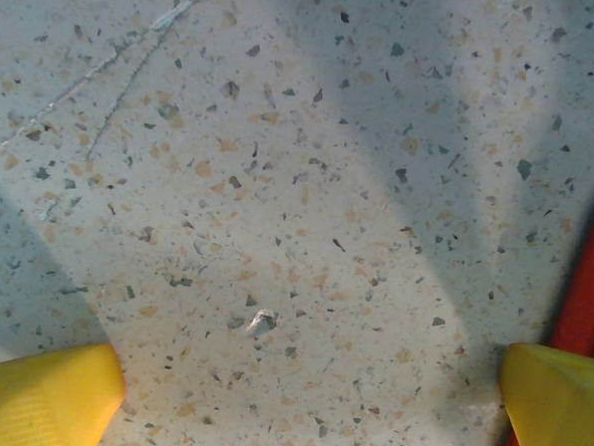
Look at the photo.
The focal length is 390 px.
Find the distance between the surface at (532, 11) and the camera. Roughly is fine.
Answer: About 3 in.
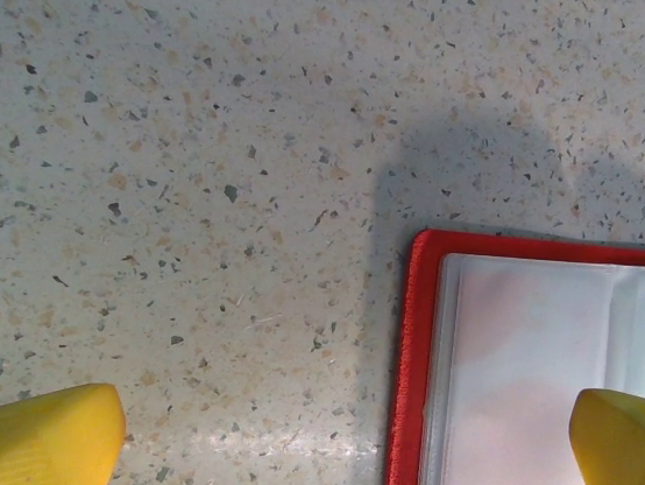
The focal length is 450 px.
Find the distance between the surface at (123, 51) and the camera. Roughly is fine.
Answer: About 4 in.
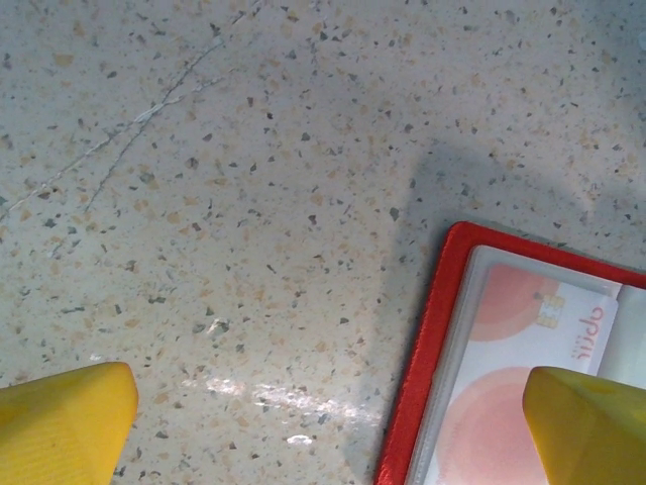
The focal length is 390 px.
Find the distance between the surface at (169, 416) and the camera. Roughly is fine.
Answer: About 5 in.
